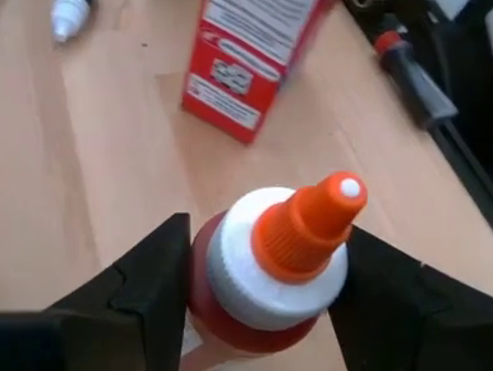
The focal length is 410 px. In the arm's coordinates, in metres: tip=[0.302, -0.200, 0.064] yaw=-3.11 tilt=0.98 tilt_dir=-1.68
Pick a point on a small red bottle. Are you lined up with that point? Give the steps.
Small red bottle: pixel (268, 294)
Where the gripper would land if lowered straight down: (256, 235)
Offset right in the picture: about -0.006 m (measured parallel to the ground, though from here the point appears right of the landing spot)
Offset up in the picture: about -0.024 m
Picture right, in the arm's axes = (cos(yaw), sin(yaw)) = (cos(-3.11), sin(-3.11)) = (-1.000, -0.032)
Picture up, in the arm's axes = (-sin(yaw), cos(yaw)) = (0.032, -1.000)
Move = offset right * picture right + offset up * picture up = -0.006 * (-1.000, -0.032) + (-0.024) * (0.032, -1.000) = (0.005, 0.024) m
Target = tip + move = (0.302, -0.200) + (0.005, 0.024) = (0.307, -0.176) m
Length of the move = sqrt(0.005^2 + 0.024^2) = 0.025 m
Lined up (within 0.02 m)? 0.025 >= 0.02, so no
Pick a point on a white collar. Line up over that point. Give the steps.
White collar: pixel (240, 301)
Where the gripper would land if lowered straight down: (256, 235)
Offset right in the picture: about -0.010 m
Offset up in the picture: about -0.024 m
Picture right, in the arm's axes = (cos(yaw), sin(yaw)) = (cos(-3.11), sin(-3.11)) = (-1.000, -0.032)
Picture up, in the arm's axes = (-sin(yaw), cos(yaw)) = (0.032, -1.000)
Move = offset right * picture right + offset up * picture up = -0.010 * (-1.000, -0.032) + (-0.024) * (0.032, -1.000) = (0.009, 0.024) m
Target = tip + move = (0.302, -0.200) + (0.009, 0.024) = (0.311, -0.176) m
Length of the move = sqrt(0.009^2 + 0.024^2) = 0.026 m
Already lined up (within 0.02 m)? 0.026 >= 0.02, so no
